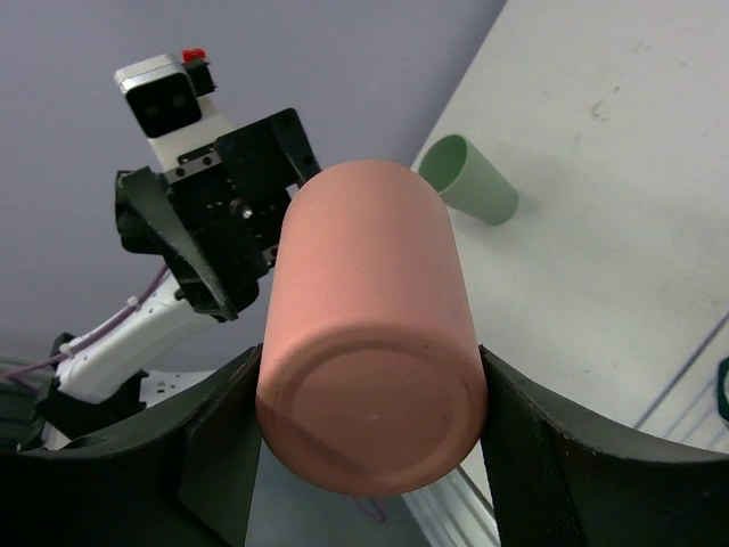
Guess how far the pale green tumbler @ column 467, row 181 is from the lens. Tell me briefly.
Approximately 537 mm.

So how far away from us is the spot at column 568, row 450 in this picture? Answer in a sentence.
The depth is 62 mm.

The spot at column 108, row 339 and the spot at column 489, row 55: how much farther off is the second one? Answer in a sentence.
My estimate is 302 mm.

